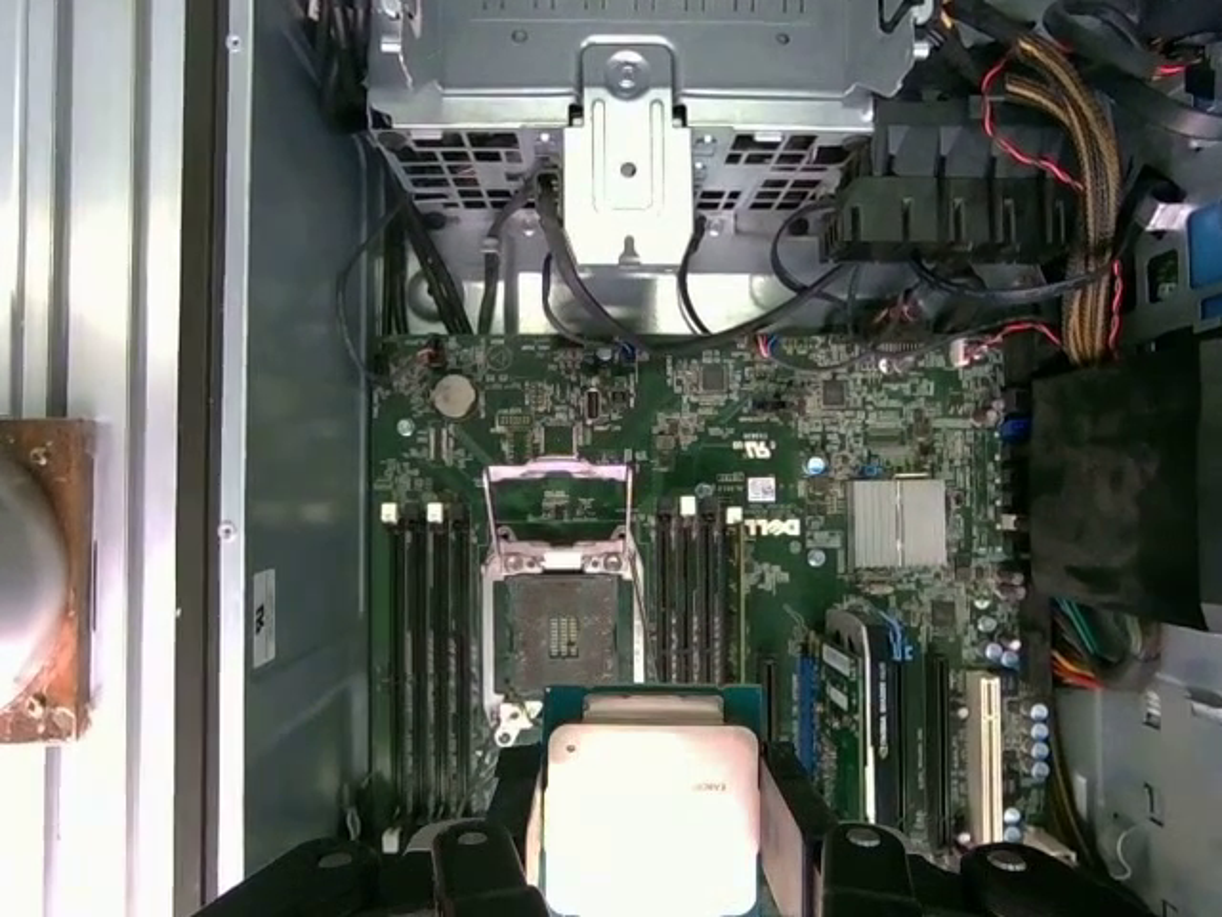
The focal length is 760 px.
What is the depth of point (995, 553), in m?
0.363
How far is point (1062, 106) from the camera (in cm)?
27.2
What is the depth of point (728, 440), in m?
0.362
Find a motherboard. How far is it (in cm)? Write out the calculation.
Pixel: (608, 514)
Opposite edges: (371, 595), (1022, 595)
Size in pixels = 1022 − 371 = 651 px
Actual size ≈ 30.8 cm
Distance from the camera = focal length × actual size ÷ size in pixels = 760 × 30.8 ÷ 651 = 36.0 cm
